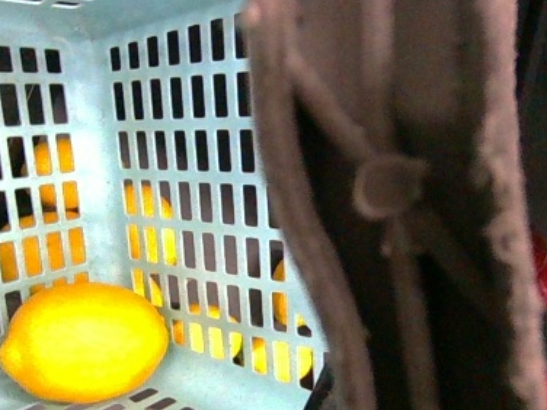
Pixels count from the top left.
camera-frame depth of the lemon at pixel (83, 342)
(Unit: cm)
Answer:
29.0 cm
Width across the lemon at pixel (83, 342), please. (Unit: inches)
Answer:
3.2 in
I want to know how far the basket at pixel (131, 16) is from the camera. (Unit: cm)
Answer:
29.2 cm
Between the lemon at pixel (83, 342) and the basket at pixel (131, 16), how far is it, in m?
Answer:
0.166 m
